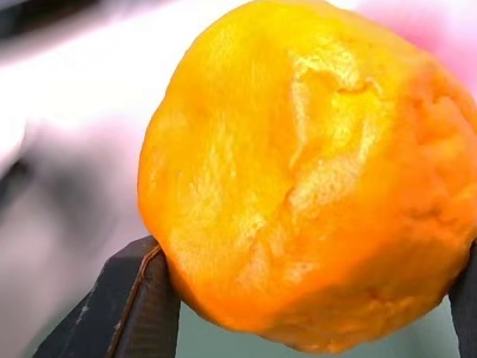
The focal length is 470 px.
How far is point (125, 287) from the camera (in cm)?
7.4
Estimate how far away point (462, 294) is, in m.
0.088
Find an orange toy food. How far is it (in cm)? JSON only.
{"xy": [317, 183], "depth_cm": 6.9}
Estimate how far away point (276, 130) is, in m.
0.074
